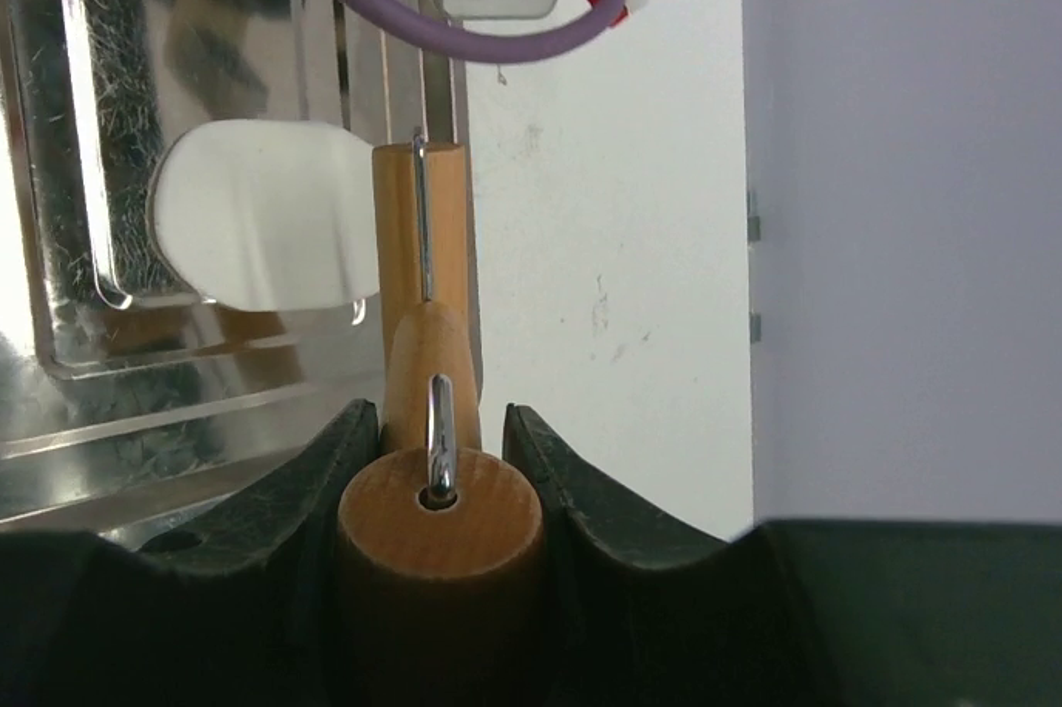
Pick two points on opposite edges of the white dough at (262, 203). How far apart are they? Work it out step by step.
Actual size ~ 7.5 cm
Opposite edges: (259, 120), (267, 309)
Size in the image = sqrt((267 - 259)**2 + (309 - 120)**2) = 189 px
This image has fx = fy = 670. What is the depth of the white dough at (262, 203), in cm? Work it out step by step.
Distance from the camera = focal length * actual size / size in the image = 670 * 7.5 / 189 = 26.6 cm
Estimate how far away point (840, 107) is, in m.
0.526
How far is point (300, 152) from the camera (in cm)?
28.0
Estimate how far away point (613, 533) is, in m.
0.078
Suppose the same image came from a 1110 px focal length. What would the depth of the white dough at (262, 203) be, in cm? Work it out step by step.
Distance from the camera = focal length * actual size / size in the image = 1110 * 7.5 / 189 = 44.0 cm
